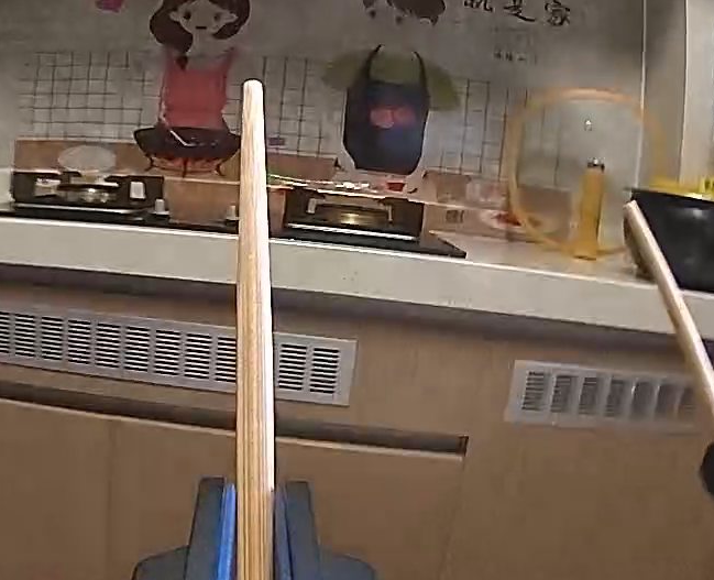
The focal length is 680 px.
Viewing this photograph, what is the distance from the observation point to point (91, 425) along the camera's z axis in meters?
0.790

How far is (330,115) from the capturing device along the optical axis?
130.3 centimetres

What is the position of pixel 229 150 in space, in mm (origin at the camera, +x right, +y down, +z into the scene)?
(-248, -278, 1308)

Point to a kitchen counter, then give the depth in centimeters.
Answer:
(483, 264), 75.0 centimeters

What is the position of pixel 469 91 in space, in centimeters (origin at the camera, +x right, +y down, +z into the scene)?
(23.0, -39.3, 130.3)

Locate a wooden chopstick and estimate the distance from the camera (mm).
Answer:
(254, 303), 133 mm

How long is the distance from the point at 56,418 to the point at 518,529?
2.017 feet

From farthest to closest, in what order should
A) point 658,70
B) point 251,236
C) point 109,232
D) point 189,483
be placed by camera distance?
point 658,70 > point 189,483 > point 109,232 > point 251,236

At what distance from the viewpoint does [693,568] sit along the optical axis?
0.856 m

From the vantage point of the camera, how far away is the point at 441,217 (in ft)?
4.403

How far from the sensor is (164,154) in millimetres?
1304

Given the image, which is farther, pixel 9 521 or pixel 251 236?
pixel 9 521

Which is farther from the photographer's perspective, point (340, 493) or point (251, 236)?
point (340, 493)

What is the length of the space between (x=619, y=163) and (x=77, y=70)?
1103 millimetres

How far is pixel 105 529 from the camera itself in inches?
32.05

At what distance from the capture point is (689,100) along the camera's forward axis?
1.122 meters

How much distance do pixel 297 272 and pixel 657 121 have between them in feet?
2.947

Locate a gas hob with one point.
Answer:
(208, 209)

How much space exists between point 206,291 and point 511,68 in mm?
848

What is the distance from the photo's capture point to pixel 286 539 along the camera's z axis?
99mm
